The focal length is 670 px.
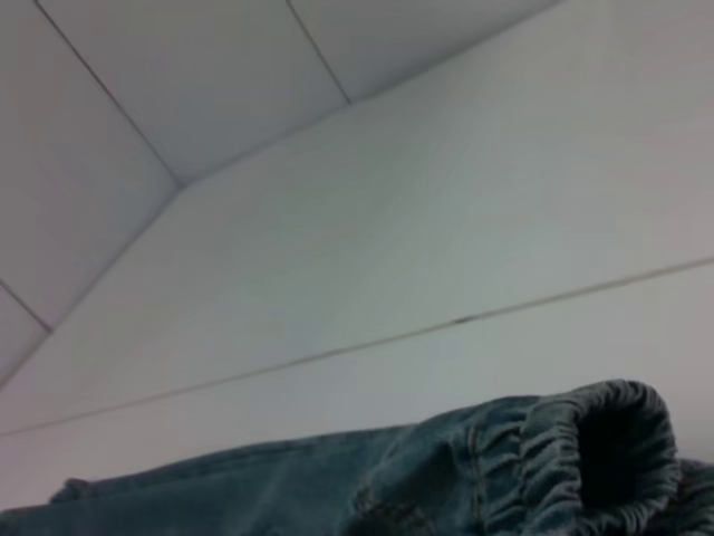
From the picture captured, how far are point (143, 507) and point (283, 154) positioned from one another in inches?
26.29

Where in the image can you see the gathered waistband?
(602, 446)

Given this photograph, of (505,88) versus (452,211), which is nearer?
(452,211)

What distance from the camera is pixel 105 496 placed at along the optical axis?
49.8 centimetres

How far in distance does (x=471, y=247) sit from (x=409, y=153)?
246 millimetres

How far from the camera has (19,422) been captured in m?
0.765

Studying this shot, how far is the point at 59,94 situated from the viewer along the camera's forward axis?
101.7cm

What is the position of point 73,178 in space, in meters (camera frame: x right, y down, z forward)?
(-0.436, -0.137, 1.023)

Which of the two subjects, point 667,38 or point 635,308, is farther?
point 667,38

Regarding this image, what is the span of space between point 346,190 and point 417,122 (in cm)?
11.7

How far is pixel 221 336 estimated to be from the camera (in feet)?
2.074

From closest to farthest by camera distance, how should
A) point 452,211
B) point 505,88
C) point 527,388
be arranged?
point 527,388 → point 452,211 → point 505,88

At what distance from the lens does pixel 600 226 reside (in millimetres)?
429

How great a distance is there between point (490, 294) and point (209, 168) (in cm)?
76.9

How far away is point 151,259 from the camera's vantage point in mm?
1012

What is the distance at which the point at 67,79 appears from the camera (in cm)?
102.9

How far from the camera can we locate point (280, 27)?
880 millimetres

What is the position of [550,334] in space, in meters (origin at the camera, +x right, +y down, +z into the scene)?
(0.103, 0.036, 0.376)
